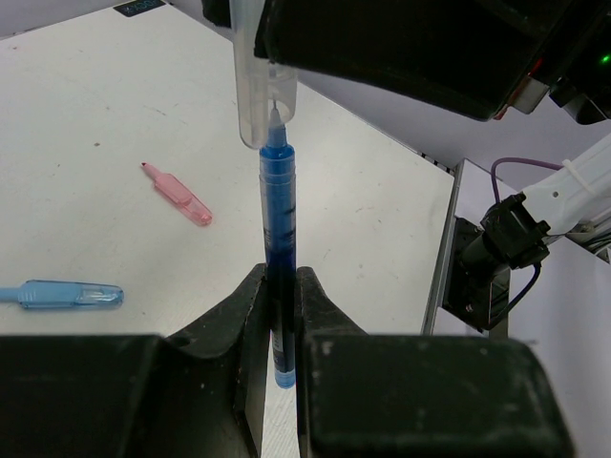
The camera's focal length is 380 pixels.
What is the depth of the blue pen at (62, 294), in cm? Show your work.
Physical span ≈ 2.5 cm
Edges: (62, 281), (62, 308)
Span in pixels = 308 − 281 = 27 px
Distance from the camera = focal length × physical span / span in pixels = 380 × 2.5 / 27 = 35.2 cm
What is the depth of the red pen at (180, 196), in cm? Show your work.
Physical span ≈ 11.8 cm
Edges: (143, 162), (209, 223)
Span in pixels = √((209 − 143)² + (223 − 162)²) = 90 px
Distance from the camera = focal length × physical span / span in pixels = 380 × 11.8 / 90 = 49.8 cm
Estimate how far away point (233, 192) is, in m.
0.51
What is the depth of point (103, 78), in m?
0.55
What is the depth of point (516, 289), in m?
0.60
